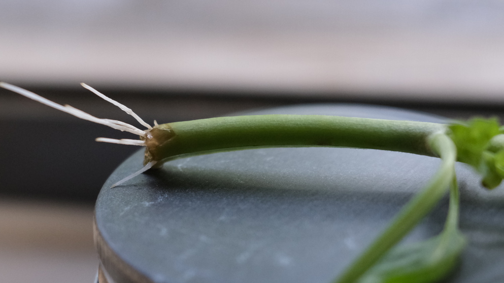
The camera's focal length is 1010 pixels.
What distance is the white root seen at x=96, y=119 from the camera at, in centimeters? Tell me briefly.
Answer: 16.7 cm from the camera.
what's the real distance the black metal lid seen at x=290, y=248 to the green leaf seen at x=417, y=259
In centimeters, please. Tell me briefly.
Answer: Roughly 2.1 cm in a straight line.
Can I get the width of the plant stem seen at x=286, y=133, in centimeters? Answer in a sentence.
Answer: It measures about 0.5 cm.
Distance from the plant stem seen at x=286, y=133 to the white root seen at x=96, y=119, in centimeters? Answer in a sentence.
Answer: It's about 3.2 cm.
distance from camera to the green leaf seen at x=417, y=259, in centimeters? Tell me briefly.
Answer: Maybe 12.9 cm.
From the camera, how far is the black metal lid seen at x=290, y=248, in centimeters? Tell me briefly.
Answer: Roughly 14.3 cm from the viewpoint.
